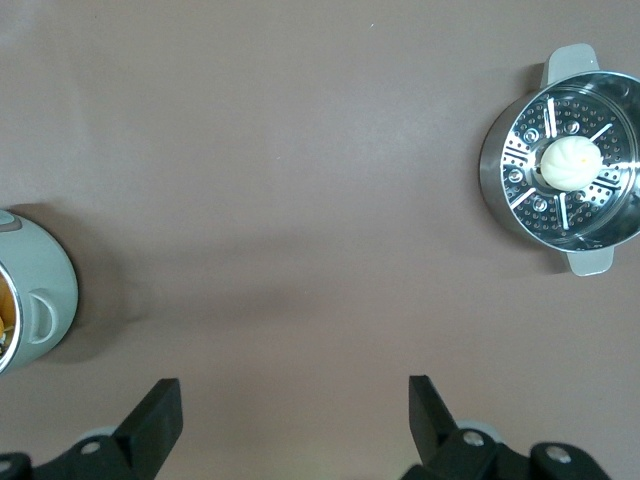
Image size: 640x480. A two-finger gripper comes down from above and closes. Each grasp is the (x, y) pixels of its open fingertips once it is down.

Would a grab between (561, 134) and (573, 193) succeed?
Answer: Yes

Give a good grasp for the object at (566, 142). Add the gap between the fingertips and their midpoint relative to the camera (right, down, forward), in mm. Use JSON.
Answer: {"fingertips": [[565, 194], [567, 132]], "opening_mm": 90, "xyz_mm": [358, -114, 564]}

